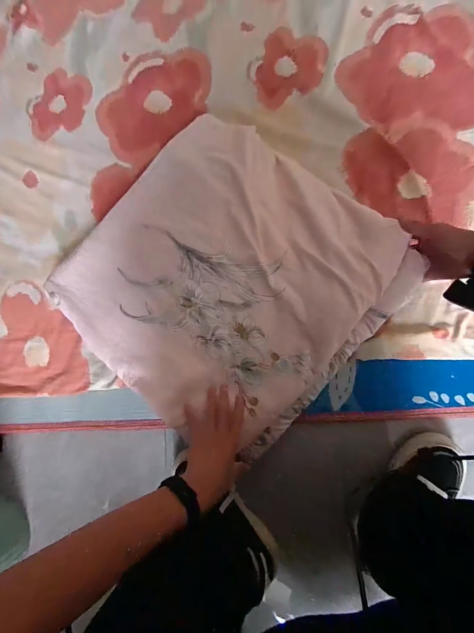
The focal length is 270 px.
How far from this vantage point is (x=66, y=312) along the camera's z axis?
56.2 centimetres

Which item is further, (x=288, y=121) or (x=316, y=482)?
(x=288, y=121)

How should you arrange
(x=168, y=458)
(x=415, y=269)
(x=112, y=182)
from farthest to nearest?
1. (x=112, y=182)
2. (x=168, y=458)
3. (x=415, y=269)

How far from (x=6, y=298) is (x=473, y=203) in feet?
3.507

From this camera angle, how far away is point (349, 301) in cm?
44.7

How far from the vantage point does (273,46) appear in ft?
2.172

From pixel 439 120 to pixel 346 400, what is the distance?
2.069ft

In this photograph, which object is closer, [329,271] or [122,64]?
[329,271]

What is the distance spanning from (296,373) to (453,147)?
1.917ft

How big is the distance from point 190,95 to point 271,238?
1.615 feet

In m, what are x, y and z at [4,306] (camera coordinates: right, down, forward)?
(-0.572, -0.025, 0.672)

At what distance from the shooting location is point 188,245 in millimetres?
519

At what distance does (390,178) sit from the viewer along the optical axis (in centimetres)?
58.1

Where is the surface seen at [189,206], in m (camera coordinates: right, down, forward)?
(-0.091, -0.209, 0.521)

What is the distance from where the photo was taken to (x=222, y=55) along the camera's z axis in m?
0.682

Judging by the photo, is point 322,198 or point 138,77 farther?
point 138,77

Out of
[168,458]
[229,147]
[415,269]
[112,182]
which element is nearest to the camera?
[415,269]

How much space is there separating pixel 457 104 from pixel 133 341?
836 mm

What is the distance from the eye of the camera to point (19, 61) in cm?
76.0

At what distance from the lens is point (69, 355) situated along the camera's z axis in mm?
641

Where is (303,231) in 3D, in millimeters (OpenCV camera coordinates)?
(118, -149, 481)

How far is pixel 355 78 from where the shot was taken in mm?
627

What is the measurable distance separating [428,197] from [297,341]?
1.366 ft
